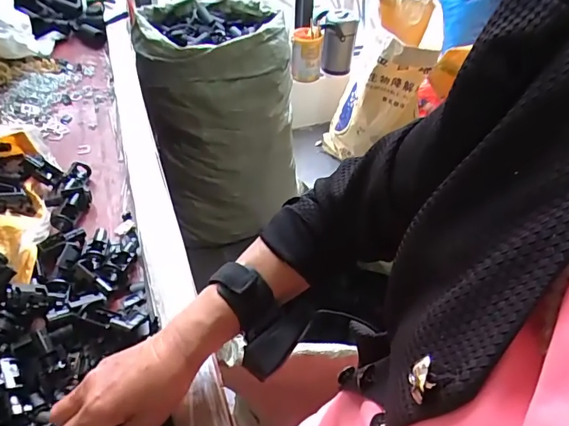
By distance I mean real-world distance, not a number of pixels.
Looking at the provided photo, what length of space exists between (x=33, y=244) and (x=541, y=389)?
489 millimetres

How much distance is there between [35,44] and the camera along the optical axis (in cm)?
84.1

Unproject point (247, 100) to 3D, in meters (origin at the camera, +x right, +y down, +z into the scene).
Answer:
(-0.088, -0.268, 1.077)

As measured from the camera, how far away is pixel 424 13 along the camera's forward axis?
143.2cm

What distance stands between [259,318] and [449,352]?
0.195 metres

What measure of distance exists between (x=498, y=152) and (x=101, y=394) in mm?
295

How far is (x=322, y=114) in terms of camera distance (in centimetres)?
195.3

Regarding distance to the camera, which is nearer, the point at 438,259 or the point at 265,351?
the point at 438,259

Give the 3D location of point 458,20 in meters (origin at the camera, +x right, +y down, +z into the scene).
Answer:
(0.631, -0.699, 1.647)

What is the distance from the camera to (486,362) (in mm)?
175

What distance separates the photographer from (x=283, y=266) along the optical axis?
37.6 cm

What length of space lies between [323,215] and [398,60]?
1.104 meters

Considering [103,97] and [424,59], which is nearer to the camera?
[103,97]

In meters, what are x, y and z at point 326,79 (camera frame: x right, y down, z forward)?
(0.170, -0.545, 1.848)

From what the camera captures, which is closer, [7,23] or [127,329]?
[127,329]

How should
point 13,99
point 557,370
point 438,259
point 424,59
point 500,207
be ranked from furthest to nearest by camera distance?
point 424,59 > point 13,99 > point 438,259 > point 500,207 > point 557,370

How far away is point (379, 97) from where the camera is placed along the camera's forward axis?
4.761 ft

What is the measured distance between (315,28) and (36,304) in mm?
1501

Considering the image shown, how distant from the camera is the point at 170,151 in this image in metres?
1.177

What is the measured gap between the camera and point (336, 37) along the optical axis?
1.724 metres

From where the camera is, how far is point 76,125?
73.6 centimetres

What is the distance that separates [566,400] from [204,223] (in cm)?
123.4

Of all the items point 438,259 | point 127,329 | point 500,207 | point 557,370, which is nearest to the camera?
point 557,370
